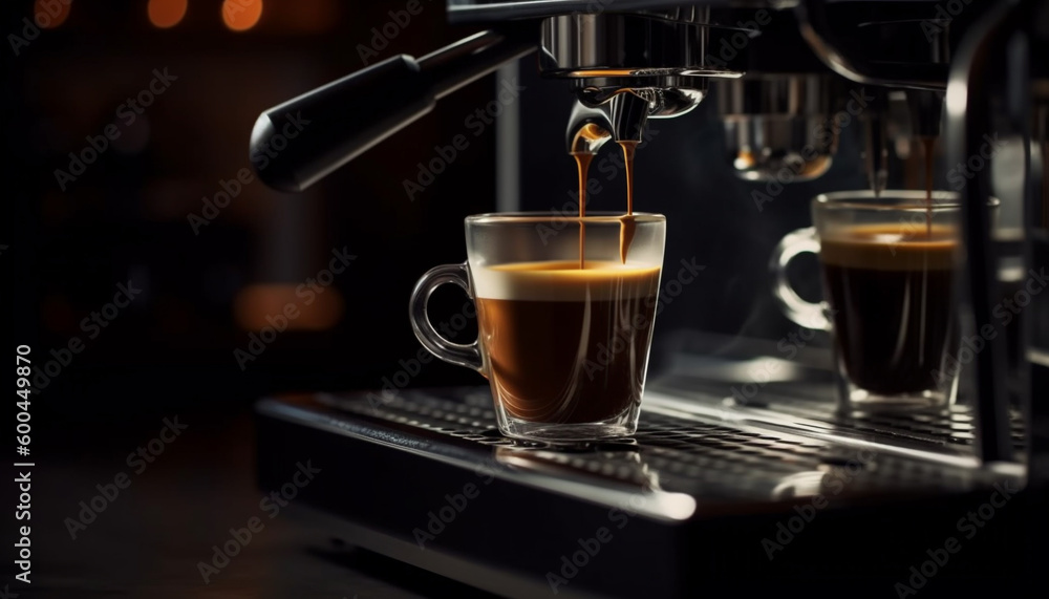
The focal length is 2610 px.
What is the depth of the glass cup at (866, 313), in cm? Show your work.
Opposite edges: (866, 190), (866, 408)
Actual size: about 7.9 cm
Apparent size = 408 - 190 = 218 px
Distance = focal length * actual size / apparent size = 2610 * 7.9 / 218 = 94.6 cm
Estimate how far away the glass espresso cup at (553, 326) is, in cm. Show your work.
Opposite edges: (408, 314), (656, 314)
Actual size: about 8.3 cm
Apparent size = 656 - 408 = 248 px
Distance = focal length * actual size / apparent size = 2610 * 8.3 / 248 = 87.4 cm
